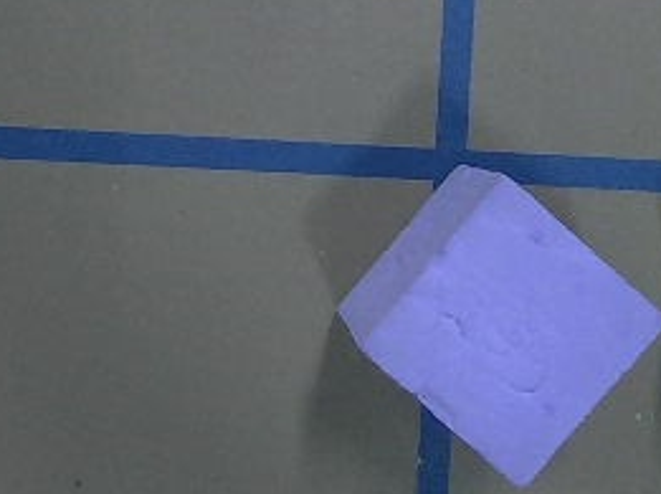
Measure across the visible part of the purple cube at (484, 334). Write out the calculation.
Actual size ~ 6.0 cm
Opposite edges: (423, 404), (573, 233)
Size in pixels = sqrt((573 - 423)**2 + (404 - 233)**2) = 227 px
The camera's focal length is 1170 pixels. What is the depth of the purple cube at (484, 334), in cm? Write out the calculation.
Distance from the camera = focal length * actual size / size in pixels = 1170 * 6.0 / 227 = 30.9 cm
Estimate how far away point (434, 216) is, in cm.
34.0
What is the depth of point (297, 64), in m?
0.366
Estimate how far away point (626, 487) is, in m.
0.367
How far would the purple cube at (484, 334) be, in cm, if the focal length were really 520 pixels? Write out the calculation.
Distance from the camera = focal length * actual size / size in pixels = 520 * 6.0 / 227 = 13.7 cm
